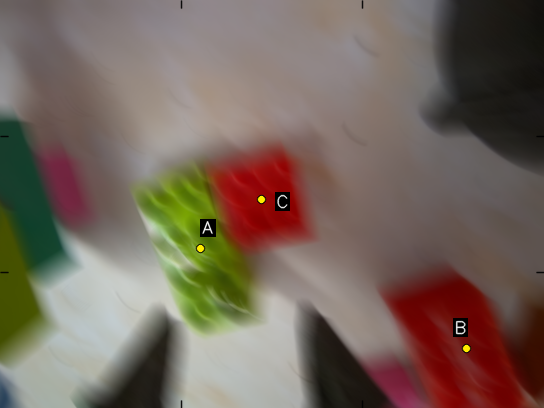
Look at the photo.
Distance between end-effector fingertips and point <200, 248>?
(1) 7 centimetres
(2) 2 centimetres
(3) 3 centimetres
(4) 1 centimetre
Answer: (3)
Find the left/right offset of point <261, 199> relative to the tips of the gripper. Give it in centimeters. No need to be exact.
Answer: 1 centimetre to the right
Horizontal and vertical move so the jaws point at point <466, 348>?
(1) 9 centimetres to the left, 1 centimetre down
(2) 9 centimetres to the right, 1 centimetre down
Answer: (2)
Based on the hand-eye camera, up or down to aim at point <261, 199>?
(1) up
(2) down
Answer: (1)
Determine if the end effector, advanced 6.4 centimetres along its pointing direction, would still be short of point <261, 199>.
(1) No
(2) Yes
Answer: (1)
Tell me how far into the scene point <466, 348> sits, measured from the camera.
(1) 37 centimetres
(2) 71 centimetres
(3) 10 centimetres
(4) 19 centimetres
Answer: (3)
